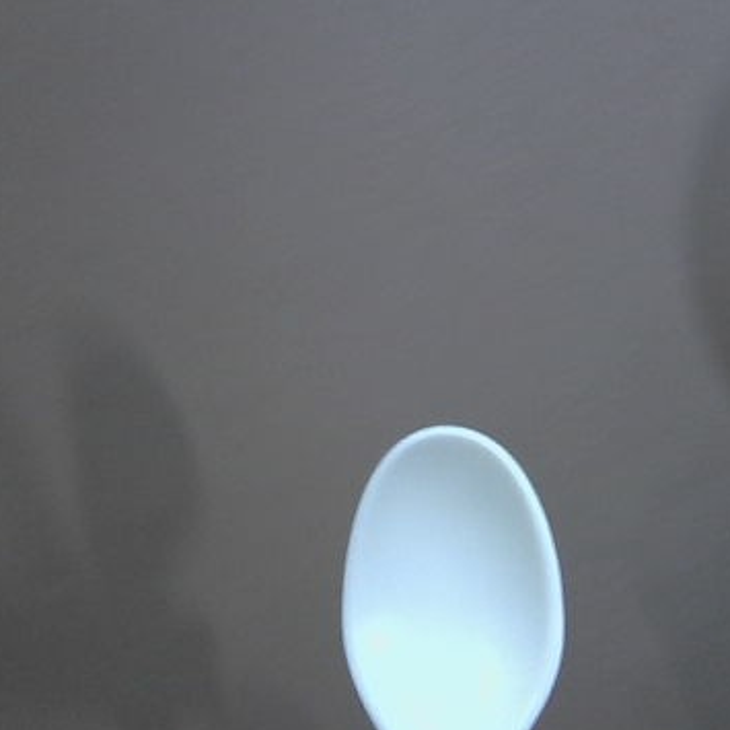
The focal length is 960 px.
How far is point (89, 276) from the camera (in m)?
0.221
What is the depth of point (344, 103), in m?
0.235
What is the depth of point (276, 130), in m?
0.231
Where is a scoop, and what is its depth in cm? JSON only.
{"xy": [451, 566], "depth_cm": 15.0}
